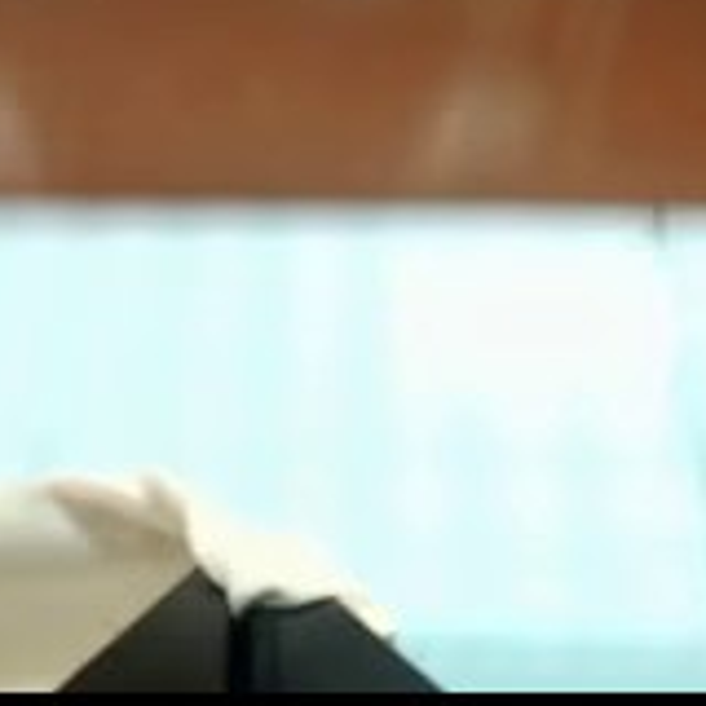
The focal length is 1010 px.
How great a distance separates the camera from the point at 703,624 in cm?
61.2

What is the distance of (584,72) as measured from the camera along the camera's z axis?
2.860 ft

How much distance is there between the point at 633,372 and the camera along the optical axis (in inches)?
27.98

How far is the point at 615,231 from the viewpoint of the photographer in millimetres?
778

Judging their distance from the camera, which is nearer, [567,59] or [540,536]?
[540,536]

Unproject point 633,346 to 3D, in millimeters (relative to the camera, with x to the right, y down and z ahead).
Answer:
(191, -4, 722)

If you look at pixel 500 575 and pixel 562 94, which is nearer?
pixel 500 575

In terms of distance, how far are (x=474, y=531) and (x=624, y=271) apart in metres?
0.241

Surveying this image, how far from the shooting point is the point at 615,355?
0.718 meters

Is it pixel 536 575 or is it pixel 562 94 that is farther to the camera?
pixel 562 94

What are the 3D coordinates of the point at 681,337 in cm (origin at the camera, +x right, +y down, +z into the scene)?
(22.5, -1.0, 73.0)

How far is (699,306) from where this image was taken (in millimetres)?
745

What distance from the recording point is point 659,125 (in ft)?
2.761

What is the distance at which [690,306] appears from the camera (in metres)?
0.745

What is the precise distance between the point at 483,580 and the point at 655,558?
106 mm

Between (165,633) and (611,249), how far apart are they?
0.667 m

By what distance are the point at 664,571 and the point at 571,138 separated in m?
0.361

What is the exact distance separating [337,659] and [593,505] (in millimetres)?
535

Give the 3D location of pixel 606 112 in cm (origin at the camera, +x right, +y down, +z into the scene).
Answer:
(20.1, -19.3, 84.7)

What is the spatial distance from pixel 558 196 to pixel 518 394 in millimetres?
184

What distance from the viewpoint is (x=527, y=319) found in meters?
0.728
